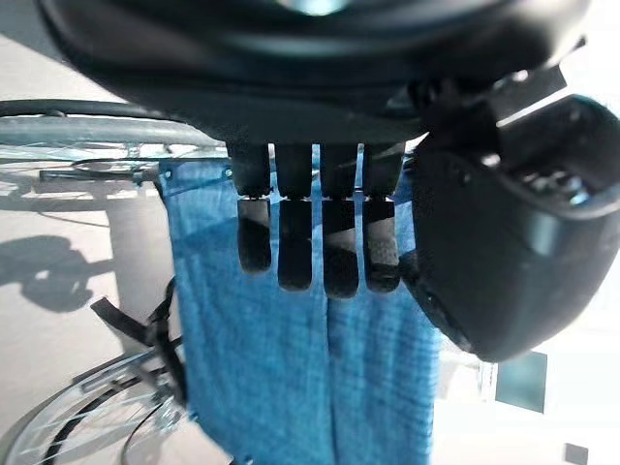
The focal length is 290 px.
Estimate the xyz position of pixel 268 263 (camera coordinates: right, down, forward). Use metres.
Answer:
(-0.026, 0.009, 0.134)

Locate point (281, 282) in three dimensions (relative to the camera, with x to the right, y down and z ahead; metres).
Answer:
(-0.020, 0.019, 0.135)

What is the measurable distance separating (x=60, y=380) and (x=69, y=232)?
0.34 metres

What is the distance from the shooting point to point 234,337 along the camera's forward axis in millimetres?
418

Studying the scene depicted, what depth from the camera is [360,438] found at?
1.080ft

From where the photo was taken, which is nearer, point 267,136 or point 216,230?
point 267,136

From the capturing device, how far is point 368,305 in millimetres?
293

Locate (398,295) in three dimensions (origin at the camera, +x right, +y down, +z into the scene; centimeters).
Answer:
(7.0, 5.0, 27.5)

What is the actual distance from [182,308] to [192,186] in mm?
208

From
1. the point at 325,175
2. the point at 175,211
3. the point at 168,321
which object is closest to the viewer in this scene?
the point at 325,175

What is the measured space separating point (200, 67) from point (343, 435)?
39.6 centimetres

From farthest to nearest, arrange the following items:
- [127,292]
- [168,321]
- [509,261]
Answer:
[127,292]
[168,321]
[509,261]

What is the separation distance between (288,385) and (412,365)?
6.90 inches

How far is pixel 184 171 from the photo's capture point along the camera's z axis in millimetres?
451

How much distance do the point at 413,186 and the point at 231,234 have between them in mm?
354

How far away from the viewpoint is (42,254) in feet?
2.01

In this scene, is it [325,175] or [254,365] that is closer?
[325,175]

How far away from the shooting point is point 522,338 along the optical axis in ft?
0.21

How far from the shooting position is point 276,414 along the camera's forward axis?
1.325ft

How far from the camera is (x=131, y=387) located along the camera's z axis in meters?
0.74

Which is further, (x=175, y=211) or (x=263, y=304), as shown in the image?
(x=175, y=211)

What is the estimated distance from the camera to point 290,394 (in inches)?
14.80

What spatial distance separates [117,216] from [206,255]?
47.4cm
